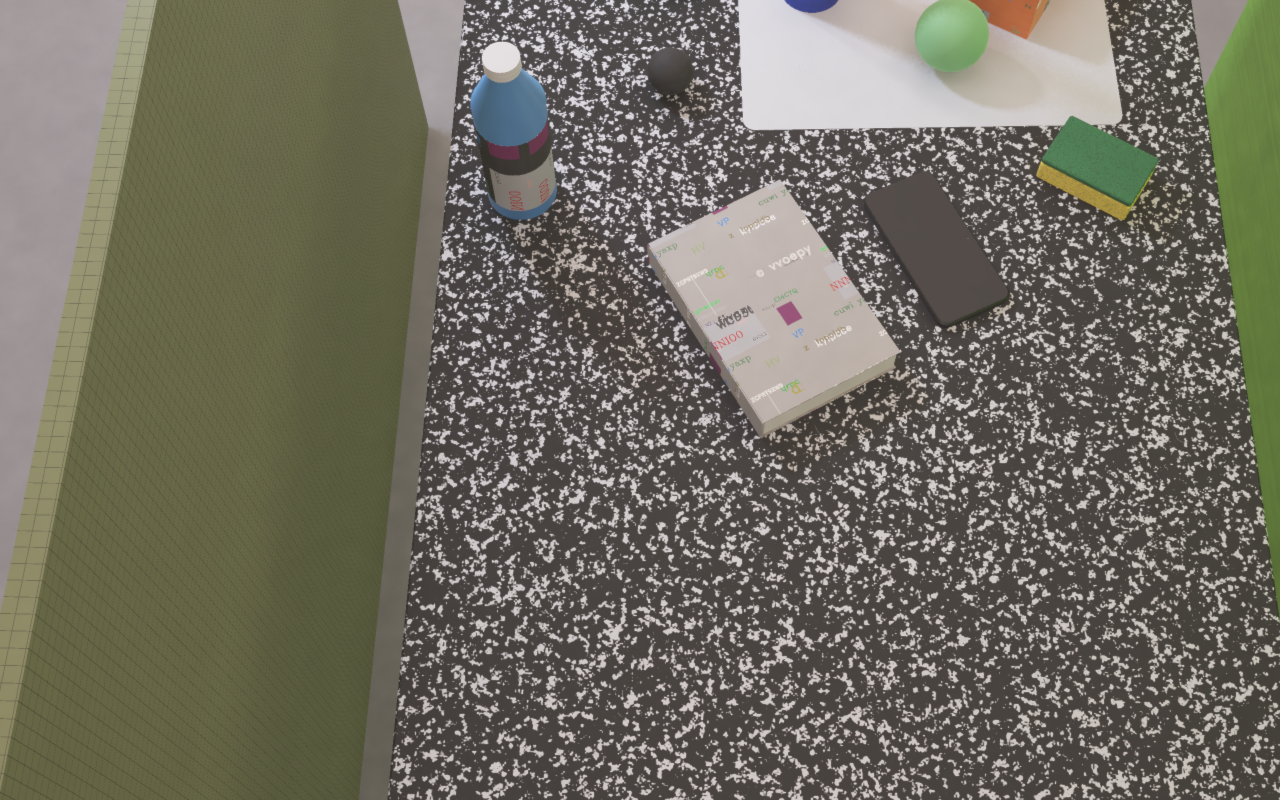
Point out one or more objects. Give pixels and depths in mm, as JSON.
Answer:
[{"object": "book", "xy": [772, 308], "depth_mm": 1340}, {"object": "phone", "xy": [935, 249], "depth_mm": 1387}]

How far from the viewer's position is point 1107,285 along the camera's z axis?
4.521 ft

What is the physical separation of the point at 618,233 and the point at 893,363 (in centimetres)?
26.9

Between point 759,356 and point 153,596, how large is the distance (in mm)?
519

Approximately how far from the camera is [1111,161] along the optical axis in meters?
1.397

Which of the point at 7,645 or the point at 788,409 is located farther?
the point at 788,409

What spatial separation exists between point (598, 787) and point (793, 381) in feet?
1.189

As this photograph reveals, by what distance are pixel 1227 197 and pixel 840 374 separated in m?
0.877

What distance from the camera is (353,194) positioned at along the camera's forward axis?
1.711 metres

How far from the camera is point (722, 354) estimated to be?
1.323 metres

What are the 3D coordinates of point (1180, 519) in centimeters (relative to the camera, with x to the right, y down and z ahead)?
(43.7, 9.7, 128.7)

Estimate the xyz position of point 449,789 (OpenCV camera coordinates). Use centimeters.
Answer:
(-14.4, 29.5, 120.7)

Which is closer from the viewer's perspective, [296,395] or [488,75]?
[488,75]

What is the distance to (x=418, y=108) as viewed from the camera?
2.103 meters

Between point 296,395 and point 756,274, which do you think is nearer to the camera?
point 756,274

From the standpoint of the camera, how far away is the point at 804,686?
123.5 centimetres

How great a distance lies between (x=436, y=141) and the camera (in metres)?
2.176

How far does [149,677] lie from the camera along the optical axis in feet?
3.570
